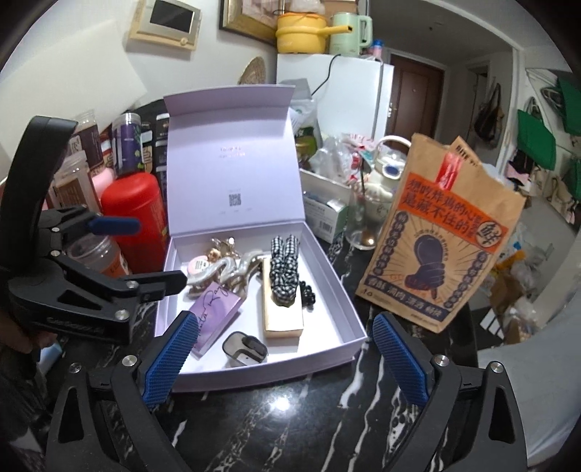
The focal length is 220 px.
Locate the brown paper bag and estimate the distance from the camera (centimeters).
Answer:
(436, 232), 21.1 centimeters

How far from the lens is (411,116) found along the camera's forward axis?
2.697 metres

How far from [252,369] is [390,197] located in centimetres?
37.9

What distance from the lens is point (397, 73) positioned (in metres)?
2.340

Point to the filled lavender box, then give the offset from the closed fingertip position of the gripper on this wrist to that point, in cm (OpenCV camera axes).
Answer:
(349,312), offset (7.2, 3.9, 11.8)

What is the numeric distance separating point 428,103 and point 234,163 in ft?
12.339

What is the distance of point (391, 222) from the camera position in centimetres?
23.7

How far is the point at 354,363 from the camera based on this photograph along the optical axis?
9.47 inches

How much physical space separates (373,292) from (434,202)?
15.7cm

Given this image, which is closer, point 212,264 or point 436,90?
point 212,264

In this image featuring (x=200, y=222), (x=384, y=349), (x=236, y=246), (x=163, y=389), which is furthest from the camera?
(x=236, y=246)

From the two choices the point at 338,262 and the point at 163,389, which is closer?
the point at 163,389

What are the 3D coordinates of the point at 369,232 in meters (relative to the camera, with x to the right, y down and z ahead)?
(0.163, -0.030, 0.416)

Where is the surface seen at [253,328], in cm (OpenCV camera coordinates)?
(-4.3, 10.3, 27.3)

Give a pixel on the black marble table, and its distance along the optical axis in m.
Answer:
[291,428], 0.178 m

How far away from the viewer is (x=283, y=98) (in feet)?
1.105

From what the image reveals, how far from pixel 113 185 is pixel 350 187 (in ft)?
1.295

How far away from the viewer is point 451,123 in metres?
2.149

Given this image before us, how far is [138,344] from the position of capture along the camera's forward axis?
235 millimetres

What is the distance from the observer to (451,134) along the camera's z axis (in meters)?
2.210
